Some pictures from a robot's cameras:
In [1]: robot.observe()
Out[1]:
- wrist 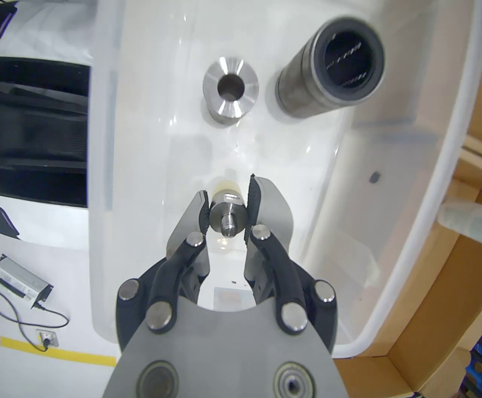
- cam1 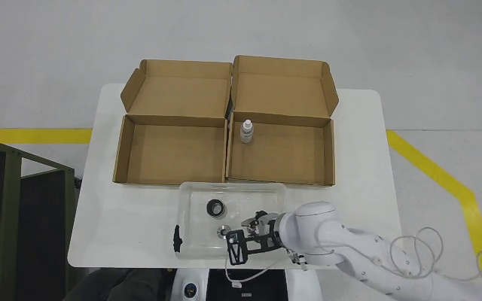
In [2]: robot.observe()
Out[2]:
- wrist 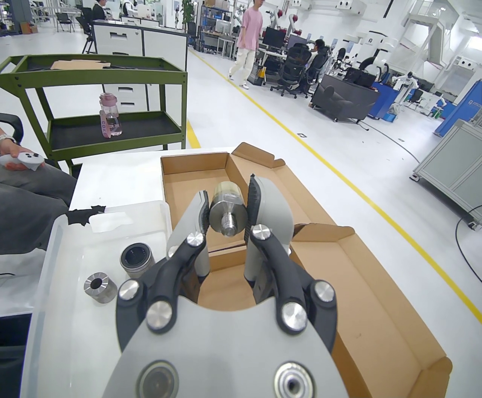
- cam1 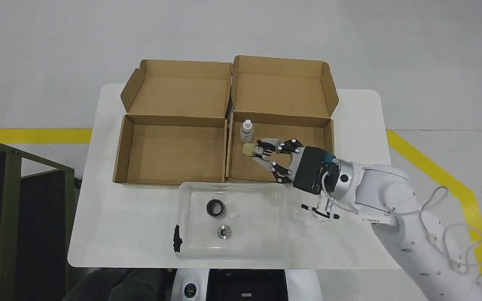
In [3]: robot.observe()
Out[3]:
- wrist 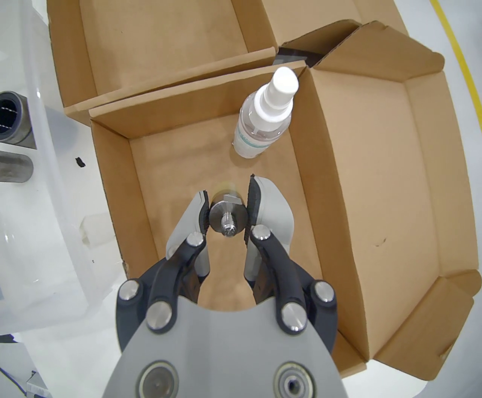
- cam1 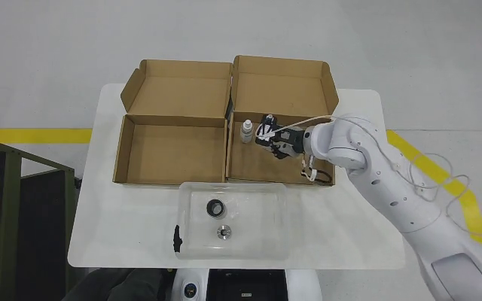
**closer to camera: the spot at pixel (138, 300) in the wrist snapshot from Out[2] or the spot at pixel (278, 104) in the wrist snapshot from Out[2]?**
It's the spot at pixel (138, 300) in the wrist snapshot from Out[2].

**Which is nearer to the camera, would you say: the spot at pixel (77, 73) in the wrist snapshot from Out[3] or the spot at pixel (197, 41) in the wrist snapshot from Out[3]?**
The spot at pixel (77, 73) in the wrist snapshot from Out[3] is closer.

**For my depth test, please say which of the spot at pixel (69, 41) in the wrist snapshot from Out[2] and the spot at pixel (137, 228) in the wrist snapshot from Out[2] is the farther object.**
the spot at pixel (69, 41) in the wrist snapshot from Out[2]

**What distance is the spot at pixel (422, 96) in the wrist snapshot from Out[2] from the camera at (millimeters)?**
Somewhere near 6441mm.

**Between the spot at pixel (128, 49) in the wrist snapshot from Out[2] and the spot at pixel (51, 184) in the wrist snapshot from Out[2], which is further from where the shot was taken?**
Probably the spot at pixel (128, 49) in the wrist snapshot from Out[2].

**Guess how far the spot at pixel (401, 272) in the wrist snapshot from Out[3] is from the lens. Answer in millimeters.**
Its depth is about 205mm.

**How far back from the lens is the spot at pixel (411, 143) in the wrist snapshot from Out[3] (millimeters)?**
Its depth is about 237mm.

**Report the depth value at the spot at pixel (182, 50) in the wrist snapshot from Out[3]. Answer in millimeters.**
225mm from the camera.

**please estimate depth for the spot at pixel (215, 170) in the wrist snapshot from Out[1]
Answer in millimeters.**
About 184mm from the camera.

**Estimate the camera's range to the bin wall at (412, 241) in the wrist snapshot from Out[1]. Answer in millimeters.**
Maybe 105mm.

